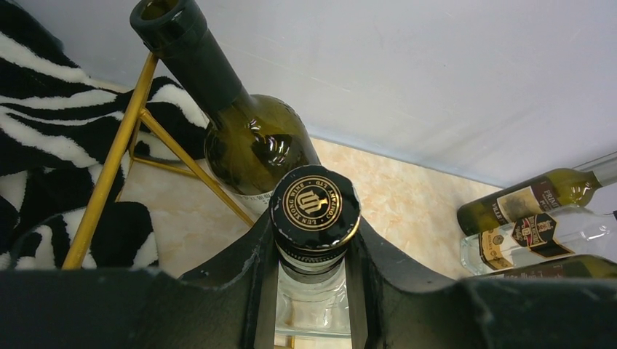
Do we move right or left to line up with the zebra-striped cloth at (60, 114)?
left

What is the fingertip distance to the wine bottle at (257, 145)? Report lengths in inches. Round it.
3in

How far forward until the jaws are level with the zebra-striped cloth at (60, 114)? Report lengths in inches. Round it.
5in

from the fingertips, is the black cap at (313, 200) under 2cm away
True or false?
false

